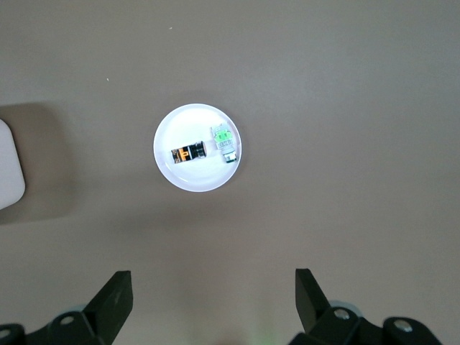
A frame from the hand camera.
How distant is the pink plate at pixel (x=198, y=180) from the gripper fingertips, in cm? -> roughly 44.9cm
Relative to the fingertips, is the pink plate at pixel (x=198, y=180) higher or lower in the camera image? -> higher
